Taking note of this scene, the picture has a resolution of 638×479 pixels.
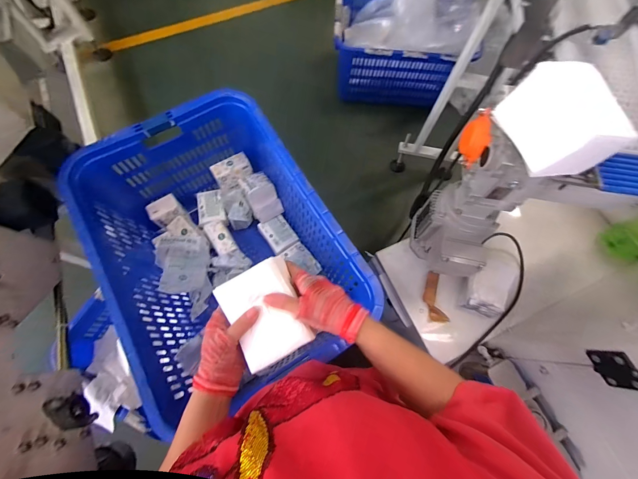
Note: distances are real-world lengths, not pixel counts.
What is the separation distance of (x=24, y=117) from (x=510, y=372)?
119.7 centimetres

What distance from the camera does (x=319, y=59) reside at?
2.030 metres

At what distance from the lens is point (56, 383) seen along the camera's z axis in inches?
22.29

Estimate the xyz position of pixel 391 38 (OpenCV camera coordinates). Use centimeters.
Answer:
(40.0, -111.2, 157.1)

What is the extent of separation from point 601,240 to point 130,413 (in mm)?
1488

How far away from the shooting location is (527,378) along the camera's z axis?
63.5 centimetres

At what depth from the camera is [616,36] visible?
452 millimetres

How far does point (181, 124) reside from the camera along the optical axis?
0.751 m

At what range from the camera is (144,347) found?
57.5 centimetres

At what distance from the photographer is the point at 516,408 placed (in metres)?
0.285

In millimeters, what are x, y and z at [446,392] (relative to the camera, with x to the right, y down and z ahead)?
(143, 171, 317)

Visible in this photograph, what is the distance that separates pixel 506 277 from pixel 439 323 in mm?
198

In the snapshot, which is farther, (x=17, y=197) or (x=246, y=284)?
(x=17, y=197)

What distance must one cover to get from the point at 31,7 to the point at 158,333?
2.057 metres

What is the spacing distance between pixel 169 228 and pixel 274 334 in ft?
2.359

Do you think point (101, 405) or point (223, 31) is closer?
point (101, 405)

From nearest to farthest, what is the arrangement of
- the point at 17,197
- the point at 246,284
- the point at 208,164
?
1. the point at 246,284
2. the point at 17,197
3. the point at 208,164

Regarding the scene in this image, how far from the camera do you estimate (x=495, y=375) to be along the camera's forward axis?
60.5cm

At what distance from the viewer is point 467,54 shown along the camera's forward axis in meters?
0.952

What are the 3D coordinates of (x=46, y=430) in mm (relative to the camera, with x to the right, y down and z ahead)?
(-483, 338, 501)

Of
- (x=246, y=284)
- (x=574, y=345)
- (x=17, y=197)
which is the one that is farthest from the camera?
(x=17, y=197)

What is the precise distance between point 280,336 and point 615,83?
0.660 m

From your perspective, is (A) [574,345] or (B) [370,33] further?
(B) [370,33]
